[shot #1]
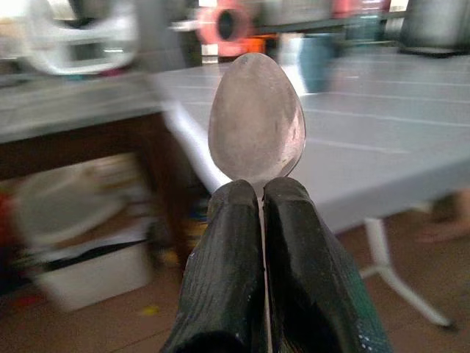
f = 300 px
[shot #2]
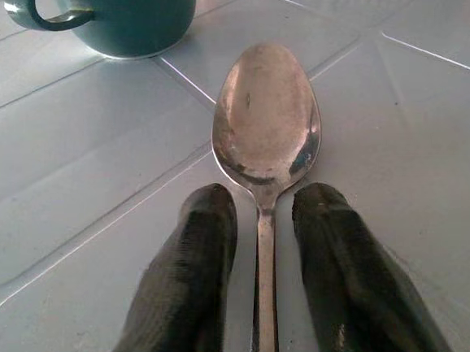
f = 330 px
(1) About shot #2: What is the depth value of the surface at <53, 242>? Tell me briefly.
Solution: The camera depth at the surface at <53, 242> is 10.9 cm.
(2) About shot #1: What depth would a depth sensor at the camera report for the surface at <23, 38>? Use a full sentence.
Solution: The distance between the lens and the surface at <23, 38> is 95.1 cm.
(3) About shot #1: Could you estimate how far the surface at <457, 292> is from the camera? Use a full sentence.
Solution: Relative to the camera, the surface at <457, 292> sits at a depth of 93.7 cm.
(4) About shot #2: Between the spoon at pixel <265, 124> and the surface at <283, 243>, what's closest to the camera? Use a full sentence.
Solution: Out of the spoon at pixel <265, 124> and the surface at <283, 243>, closest to the camera is the surface at <283, 243>.
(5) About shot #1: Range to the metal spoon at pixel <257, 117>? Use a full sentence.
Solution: In camera coordinates, the metal spoon at pixel <257, 117> has a depth of 12.8 cm.
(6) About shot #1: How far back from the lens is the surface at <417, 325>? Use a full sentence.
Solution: Measured from the camera, the surface at <417, 325> is 85.3 cm away.
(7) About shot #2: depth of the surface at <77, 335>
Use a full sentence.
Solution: The camera is separated from the surface at <77, 335> by 8.8 cm.
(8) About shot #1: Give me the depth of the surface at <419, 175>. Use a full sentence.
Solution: In camera coordinates, the surface at <419, 175> has a depth of 26.5 cm.
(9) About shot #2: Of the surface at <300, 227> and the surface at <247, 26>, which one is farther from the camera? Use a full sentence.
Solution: Given the surface at <247, 26> and the surface at <300, 227>, the farther one from the lens is the surface at <247, 26>.
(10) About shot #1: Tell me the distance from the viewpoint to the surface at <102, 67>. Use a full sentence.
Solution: The estimated depth of the surface at <102, 67> from the camera is 83.9 cm.
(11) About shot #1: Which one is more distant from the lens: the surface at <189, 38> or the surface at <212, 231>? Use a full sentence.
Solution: Comparing how far the surface at <189, 38> and the surface at <212, 231> are from the camera, the farther is the surface at <189, 38>.
